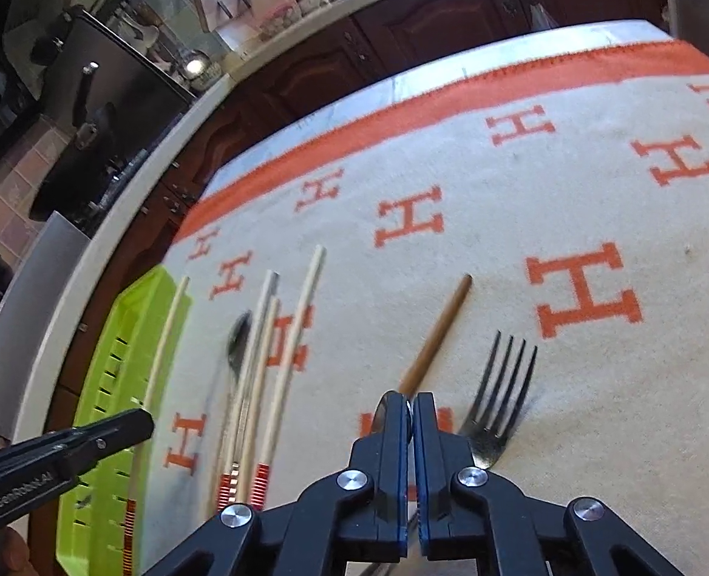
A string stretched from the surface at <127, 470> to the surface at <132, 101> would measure 904 mm.
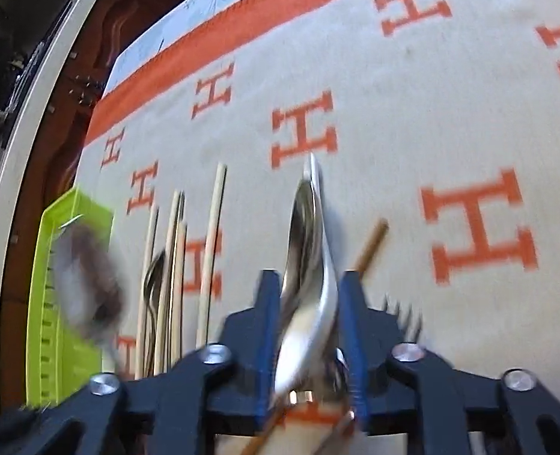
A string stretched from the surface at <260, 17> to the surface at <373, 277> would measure 250 mm.
